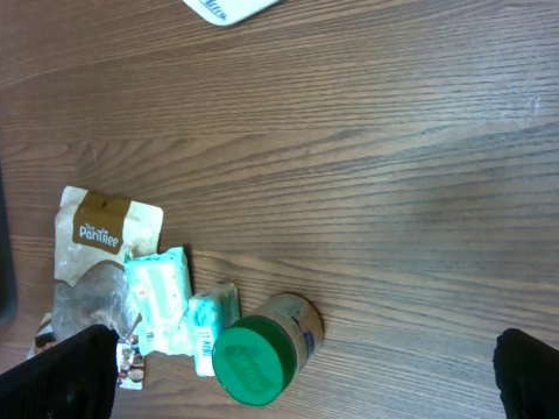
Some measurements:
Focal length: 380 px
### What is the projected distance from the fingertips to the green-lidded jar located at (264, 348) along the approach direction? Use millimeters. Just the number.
143

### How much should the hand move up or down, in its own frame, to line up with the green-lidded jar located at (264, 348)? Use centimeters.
14.4 down

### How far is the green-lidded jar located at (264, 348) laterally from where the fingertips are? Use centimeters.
3.8 left

